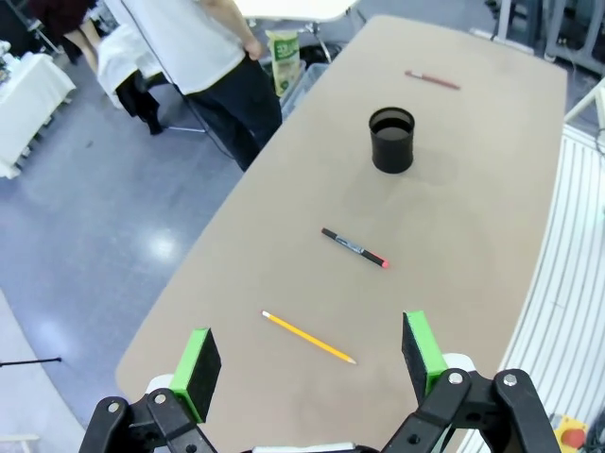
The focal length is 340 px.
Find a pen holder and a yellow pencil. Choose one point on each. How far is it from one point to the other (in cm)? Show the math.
Pen holder: pixel (391, 123), depth ~ 61.5 cm
Yellow pencil: pixel (276, 320), depth ~ 56.7 cm
Difference across the image ~ 41.5 cm
Depth difference = 61.5 - 56.7 = 4.8 cm
Distance = sqrt(difference across the image**2 + depth difference**2) = sqrt(41.5**2 + 4.8**2) = 41.8 cm
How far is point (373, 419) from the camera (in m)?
0.466
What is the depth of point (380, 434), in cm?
45.3
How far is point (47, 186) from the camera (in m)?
2.484
